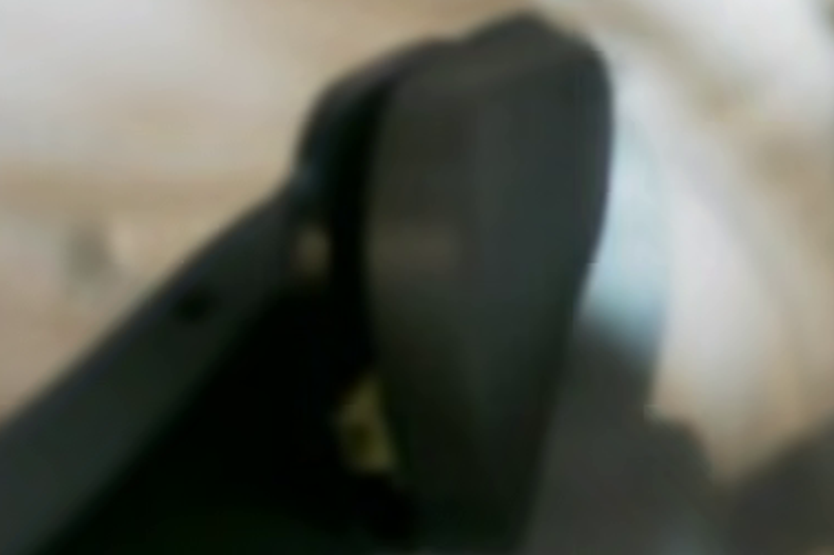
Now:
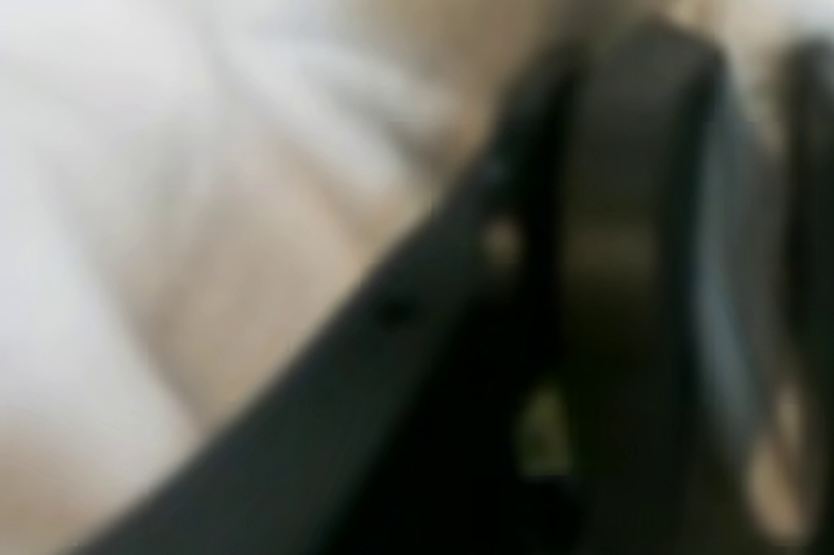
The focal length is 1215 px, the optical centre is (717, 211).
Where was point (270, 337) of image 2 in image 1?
out of view
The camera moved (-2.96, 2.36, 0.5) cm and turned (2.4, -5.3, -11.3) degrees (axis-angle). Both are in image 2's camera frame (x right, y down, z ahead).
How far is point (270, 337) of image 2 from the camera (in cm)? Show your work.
Same point in image 1: out of view, so can't triangulate
Depth by eye ≈ 12.0 cm
